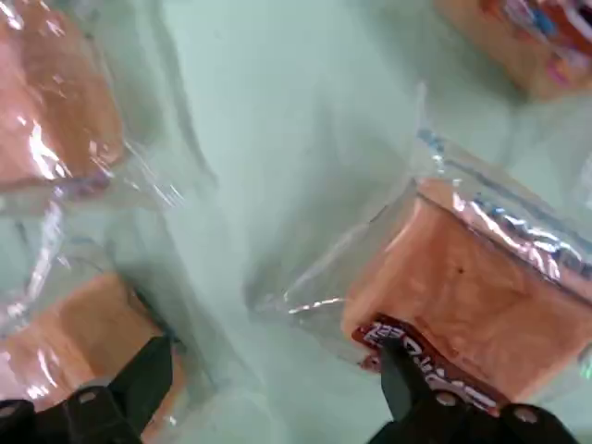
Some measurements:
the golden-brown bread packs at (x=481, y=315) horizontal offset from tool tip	7.2 centimeters right.
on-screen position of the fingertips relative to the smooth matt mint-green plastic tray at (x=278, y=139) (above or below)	Below.
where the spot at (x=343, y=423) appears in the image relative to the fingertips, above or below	Below.
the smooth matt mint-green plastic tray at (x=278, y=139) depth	17.2 centimeters.
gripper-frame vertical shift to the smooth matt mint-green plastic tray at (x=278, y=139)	9.0 centimeters up.
